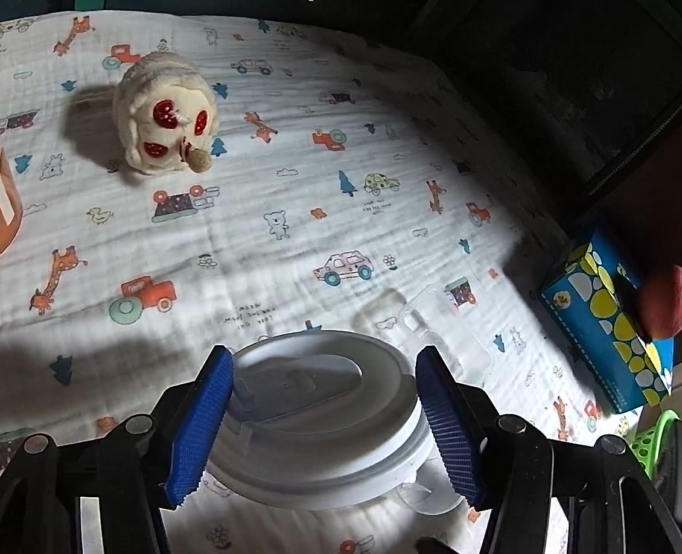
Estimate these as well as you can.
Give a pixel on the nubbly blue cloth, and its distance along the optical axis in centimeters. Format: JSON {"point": null, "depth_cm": null}
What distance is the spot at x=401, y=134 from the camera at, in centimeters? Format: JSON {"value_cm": 44.4}
